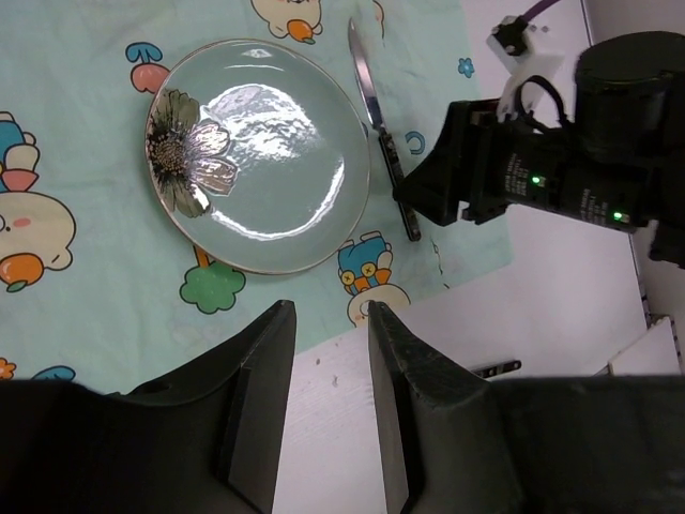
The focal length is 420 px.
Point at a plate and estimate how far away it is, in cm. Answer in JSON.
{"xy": [258, 147], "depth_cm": 36.9}
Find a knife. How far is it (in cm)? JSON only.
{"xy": [362, 74], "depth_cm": 42.4}
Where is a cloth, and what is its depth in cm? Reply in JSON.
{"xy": [112, 300], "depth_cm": 31.3}
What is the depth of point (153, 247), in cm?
32.8
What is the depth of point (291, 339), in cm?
14.1
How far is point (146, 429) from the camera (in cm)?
4.7
